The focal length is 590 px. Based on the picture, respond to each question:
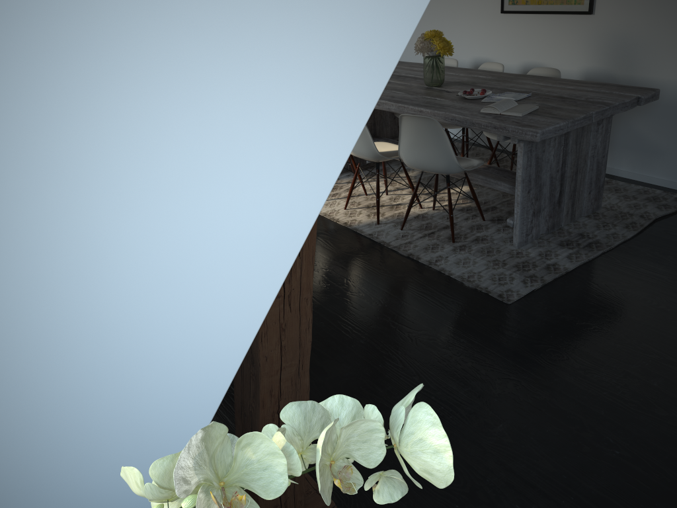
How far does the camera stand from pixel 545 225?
355 cm

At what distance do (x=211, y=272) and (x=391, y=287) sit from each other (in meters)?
2.61

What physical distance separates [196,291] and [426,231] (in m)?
3.25

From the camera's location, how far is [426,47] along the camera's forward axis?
12.7 feet

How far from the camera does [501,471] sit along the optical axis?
2010 mm

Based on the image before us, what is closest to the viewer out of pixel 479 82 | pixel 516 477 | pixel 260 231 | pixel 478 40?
pixel 260 231

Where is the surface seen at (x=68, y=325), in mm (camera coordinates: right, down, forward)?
(-256, 68, 555)

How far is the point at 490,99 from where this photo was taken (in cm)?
353

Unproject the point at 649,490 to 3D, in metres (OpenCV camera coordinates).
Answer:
(1.00, 0.76, 1.89)

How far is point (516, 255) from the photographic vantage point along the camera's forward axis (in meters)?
3.38

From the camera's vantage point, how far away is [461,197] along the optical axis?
4.27m

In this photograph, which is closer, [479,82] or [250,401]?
[250,401]

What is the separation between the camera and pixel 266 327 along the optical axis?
54.9 inches

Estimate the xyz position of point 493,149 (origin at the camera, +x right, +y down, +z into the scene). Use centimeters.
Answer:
(114, -77, 432)

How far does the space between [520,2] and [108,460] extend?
4808mm

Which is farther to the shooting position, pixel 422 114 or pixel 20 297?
pixel 422 114

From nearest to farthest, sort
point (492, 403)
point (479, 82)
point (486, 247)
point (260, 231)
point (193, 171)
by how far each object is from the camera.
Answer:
point (193, 171)
point (260, 231)
point (492, 403)
point (486, 247)
point (479, 82)

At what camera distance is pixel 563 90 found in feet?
11.9

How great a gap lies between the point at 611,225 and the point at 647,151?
36.3 inches

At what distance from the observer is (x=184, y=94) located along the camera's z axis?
0.55 metres

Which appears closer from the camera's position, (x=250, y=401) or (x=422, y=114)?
(x=250, y=401)

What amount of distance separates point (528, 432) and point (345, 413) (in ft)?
6.61

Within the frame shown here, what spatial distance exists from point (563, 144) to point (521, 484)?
213cm
